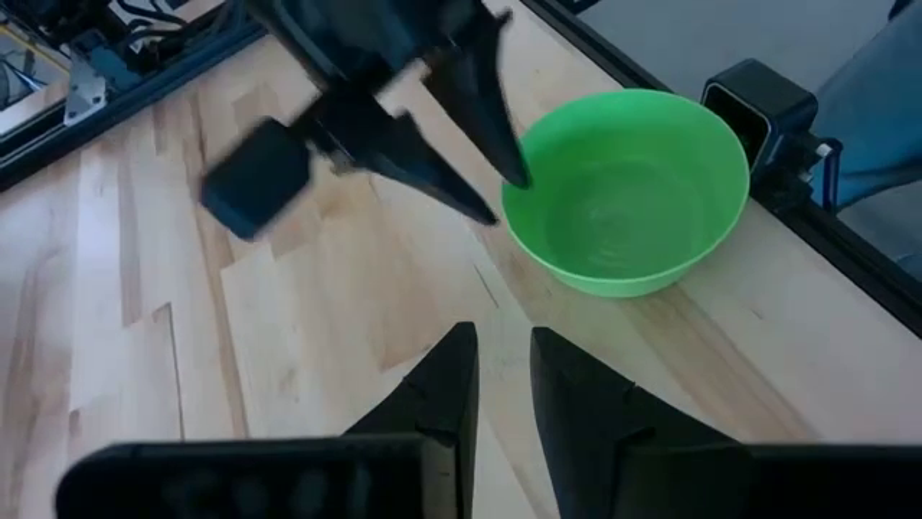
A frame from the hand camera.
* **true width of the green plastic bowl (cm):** 11.3
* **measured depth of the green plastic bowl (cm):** 27.5
